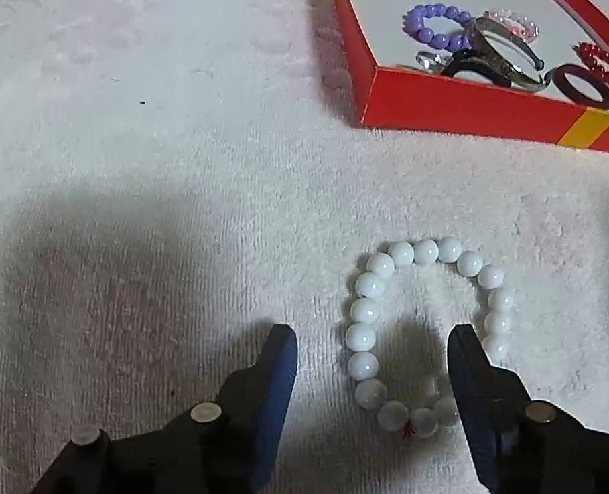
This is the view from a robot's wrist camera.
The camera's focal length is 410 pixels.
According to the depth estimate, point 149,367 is 0.122m from the camera.
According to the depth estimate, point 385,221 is 0.156m from the camera.
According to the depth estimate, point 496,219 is 0.159m from the camera.
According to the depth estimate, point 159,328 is 0.129m from the camera.
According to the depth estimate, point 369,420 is 0.118m from the camera.
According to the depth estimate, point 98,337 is 0.125m from the camera.
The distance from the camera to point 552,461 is 0.058m.
